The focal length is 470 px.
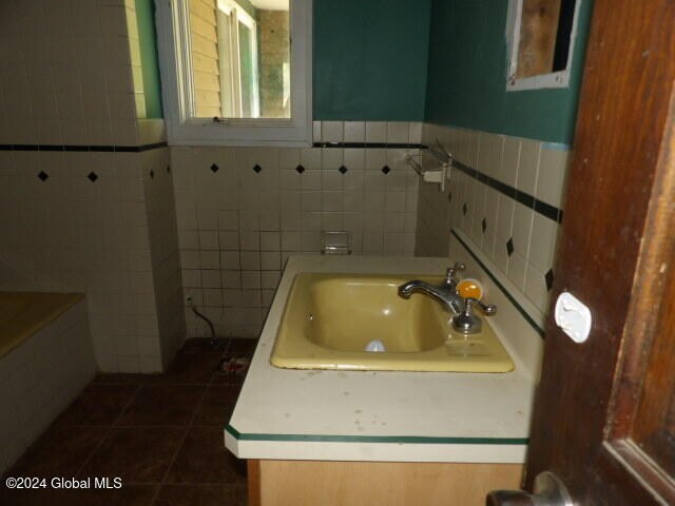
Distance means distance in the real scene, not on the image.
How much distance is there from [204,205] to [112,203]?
0.51 metres

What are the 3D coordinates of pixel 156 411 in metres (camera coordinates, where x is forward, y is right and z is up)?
(2.13, -0.83, -0.73)

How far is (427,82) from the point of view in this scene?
2377 mm

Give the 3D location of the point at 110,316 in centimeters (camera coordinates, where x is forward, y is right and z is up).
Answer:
(237, -116, -33)

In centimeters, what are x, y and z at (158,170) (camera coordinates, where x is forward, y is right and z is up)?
(238, -92, 42)

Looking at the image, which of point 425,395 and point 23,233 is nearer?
point 425,395

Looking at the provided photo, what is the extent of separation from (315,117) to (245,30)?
0.63 metres

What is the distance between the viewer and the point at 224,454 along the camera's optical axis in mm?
1875

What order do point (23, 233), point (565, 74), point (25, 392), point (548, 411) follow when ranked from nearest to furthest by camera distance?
point (548, 411) < point (565, 74) < point (25, 392) < point (23, 233)

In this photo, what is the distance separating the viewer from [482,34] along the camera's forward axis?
1.34 m

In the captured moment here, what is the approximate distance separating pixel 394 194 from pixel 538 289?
68.9 inches

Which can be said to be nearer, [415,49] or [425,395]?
[425,395]

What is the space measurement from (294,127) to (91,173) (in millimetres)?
1023

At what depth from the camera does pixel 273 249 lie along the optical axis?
2.69 metres

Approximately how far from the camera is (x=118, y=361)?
7.99 ft

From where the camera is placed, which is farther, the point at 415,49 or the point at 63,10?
the point at 415,49

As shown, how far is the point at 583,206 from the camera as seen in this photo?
1.34 feet

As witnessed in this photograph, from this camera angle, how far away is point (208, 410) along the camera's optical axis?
2.16 m

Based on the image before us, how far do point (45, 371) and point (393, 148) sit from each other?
1.98 m

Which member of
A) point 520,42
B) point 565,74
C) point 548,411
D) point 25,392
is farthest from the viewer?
point 25,392

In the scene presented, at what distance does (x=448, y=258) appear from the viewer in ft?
5.40

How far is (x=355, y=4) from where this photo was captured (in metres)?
2.33

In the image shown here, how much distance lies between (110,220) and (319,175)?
3.54ft
